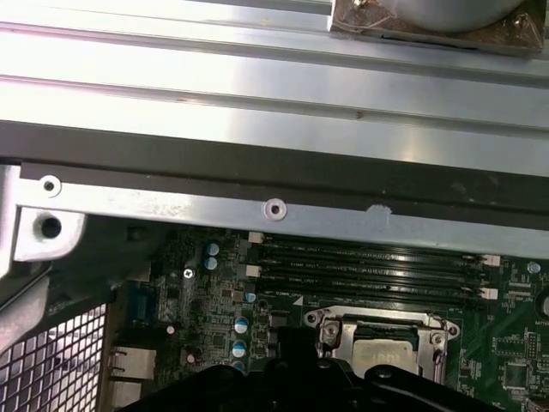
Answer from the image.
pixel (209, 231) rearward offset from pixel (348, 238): 15 centimetres.
